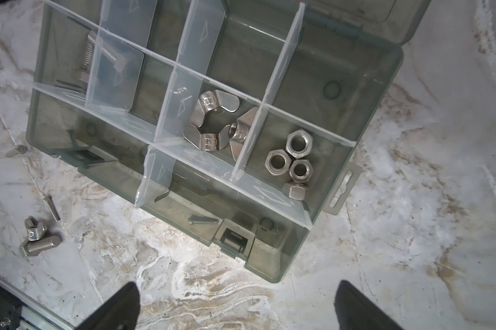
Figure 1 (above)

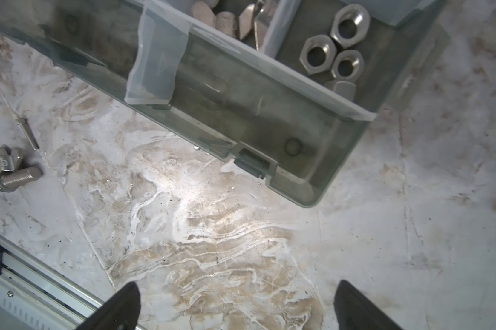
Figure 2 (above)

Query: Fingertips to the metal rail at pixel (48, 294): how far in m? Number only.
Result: 0.375
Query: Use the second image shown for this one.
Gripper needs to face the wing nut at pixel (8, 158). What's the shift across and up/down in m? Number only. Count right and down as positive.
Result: -0.268, +0.000
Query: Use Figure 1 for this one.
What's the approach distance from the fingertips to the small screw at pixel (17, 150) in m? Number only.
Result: 0.205
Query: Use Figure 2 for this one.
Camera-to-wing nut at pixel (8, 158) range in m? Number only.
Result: 0.237
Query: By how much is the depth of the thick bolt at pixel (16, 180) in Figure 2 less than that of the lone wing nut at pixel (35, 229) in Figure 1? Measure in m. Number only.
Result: 0.043
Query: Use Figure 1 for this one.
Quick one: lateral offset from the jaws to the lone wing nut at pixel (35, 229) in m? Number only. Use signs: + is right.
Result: -0.284
